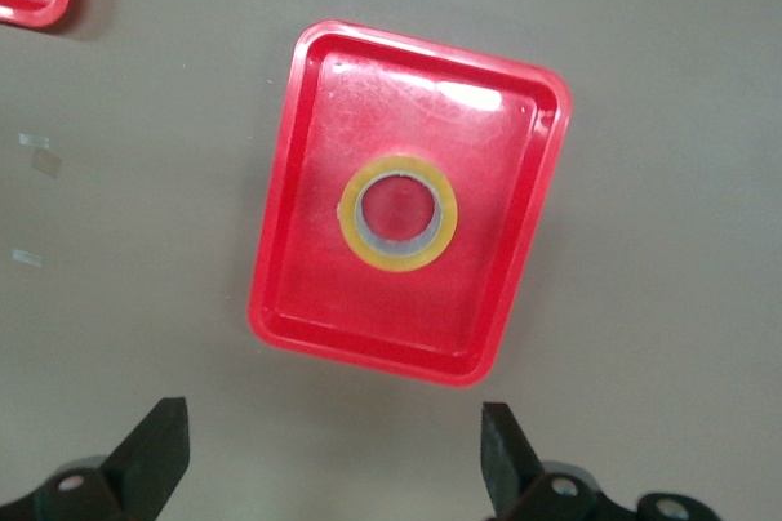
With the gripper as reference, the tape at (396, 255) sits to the right.
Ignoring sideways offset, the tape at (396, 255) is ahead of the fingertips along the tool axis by 0.317 meters.
